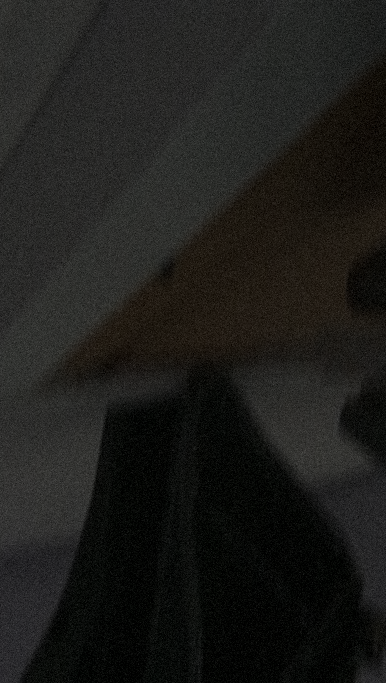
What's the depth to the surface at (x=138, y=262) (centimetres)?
13.8

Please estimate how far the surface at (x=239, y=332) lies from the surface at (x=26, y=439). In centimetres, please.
15.9

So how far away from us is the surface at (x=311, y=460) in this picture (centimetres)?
65.4

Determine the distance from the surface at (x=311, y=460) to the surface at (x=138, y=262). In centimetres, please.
53.7

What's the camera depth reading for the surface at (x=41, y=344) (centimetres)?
16.6

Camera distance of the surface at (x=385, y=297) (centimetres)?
11.4

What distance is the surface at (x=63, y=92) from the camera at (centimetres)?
12.7

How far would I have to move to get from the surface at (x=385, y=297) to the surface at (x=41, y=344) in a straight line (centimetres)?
7.6

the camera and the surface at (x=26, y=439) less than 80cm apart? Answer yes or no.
Yes.

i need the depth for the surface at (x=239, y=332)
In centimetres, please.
21.0

